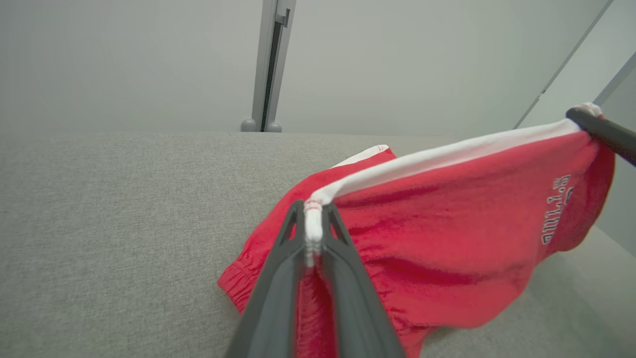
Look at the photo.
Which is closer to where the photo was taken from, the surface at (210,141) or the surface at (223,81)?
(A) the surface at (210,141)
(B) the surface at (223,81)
A
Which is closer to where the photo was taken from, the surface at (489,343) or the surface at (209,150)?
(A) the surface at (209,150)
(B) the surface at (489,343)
B
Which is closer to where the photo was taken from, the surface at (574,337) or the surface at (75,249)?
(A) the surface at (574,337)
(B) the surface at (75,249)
B
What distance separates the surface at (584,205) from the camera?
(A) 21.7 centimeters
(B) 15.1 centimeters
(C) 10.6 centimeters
A
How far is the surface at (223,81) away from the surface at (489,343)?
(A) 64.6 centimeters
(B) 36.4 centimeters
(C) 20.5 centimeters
A
